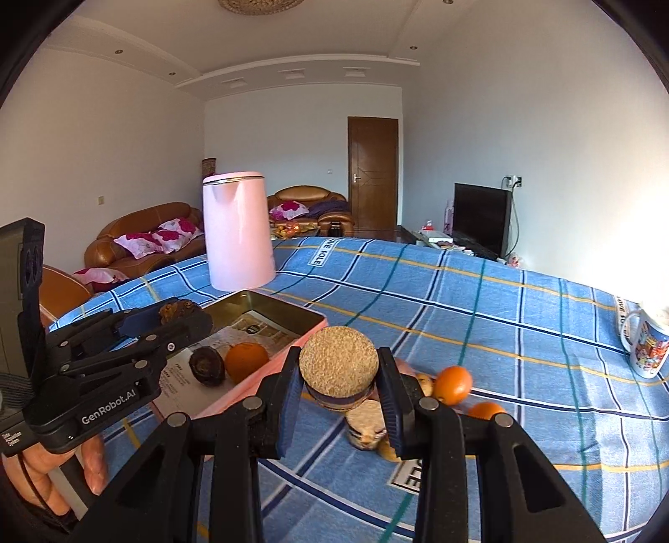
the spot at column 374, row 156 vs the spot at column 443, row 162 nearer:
spot at column 443, row 162
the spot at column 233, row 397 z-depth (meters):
0.17
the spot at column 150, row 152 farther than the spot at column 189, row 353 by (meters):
2.14
